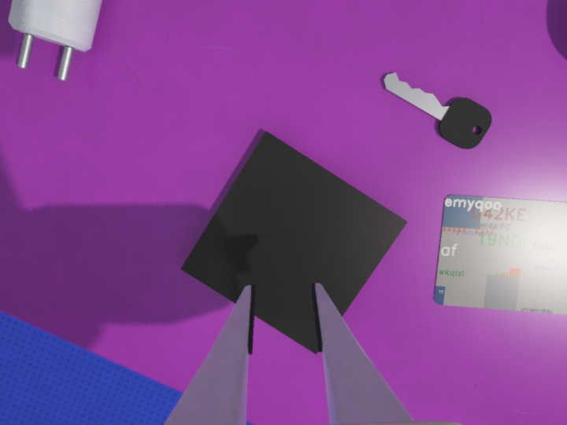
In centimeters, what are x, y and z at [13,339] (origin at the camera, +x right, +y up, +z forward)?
(-54.4, -25.7, 95.7)

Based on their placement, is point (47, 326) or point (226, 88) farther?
point (47, 326)

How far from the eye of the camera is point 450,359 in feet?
0.77

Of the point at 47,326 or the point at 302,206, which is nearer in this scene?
the point at 302,206

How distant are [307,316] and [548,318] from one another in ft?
0.38

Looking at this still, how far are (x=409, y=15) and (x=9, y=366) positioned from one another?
1051 millimetres

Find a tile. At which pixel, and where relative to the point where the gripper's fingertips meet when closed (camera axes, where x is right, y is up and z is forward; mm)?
[292, 239], offset (4, 16, 46)

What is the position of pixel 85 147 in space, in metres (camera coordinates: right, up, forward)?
(-0.097, 0.032, 0.231)

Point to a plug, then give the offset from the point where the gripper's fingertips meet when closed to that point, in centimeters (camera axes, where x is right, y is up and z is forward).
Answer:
(56, 27), offset (-9.6, 10.7, 2.0)

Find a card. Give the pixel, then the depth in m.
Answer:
[503, 254], 0.226 m

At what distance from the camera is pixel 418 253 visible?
0.23 m

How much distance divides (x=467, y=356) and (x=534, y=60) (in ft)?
0.47

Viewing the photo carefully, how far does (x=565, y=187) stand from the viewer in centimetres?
22.1

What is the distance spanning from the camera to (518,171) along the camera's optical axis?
22.2 centimetres

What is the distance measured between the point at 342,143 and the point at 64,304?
0.16 meters

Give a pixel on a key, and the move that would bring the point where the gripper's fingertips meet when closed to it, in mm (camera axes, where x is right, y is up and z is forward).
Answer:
(449, 116), offset (76, 72, 37)

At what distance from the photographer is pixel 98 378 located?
3.145ft

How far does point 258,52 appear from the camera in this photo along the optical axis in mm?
221

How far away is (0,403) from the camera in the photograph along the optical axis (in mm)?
978

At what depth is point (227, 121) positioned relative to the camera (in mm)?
226
